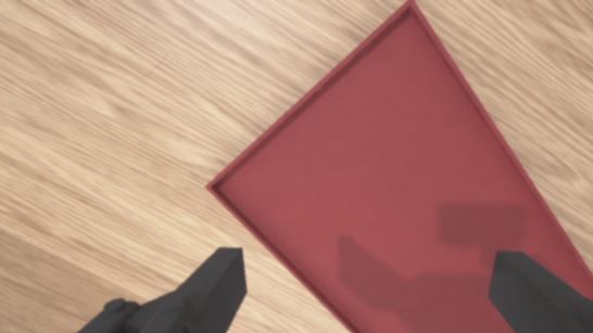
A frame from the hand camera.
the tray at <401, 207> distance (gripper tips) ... 10.9 centimeters
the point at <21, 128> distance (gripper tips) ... 27.2 centimeters
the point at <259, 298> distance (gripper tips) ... 16.9 centimeters
